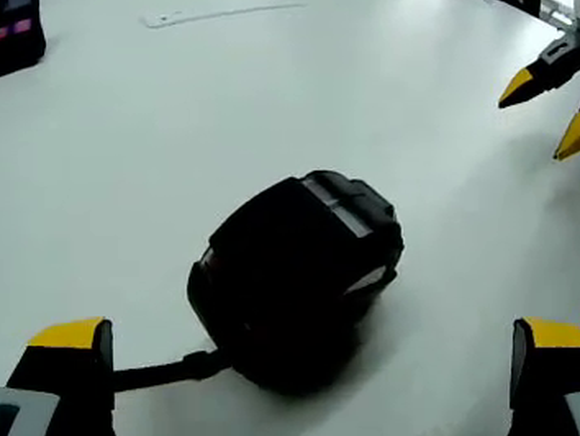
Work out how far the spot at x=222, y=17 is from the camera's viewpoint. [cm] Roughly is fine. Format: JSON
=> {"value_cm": 48}
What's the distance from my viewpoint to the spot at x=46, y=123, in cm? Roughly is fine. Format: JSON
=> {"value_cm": 26}
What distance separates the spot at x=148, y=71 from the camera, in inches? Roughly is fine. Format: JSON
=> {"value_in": 13}
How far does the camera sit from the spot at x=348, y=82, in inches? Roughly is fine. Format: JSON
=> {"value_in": 14}
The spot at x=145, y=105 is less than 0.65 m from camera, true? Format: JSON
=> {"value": true}
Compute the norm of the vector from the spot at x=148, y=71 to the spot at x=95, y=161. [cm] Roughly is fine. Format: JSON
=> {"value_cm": 15}
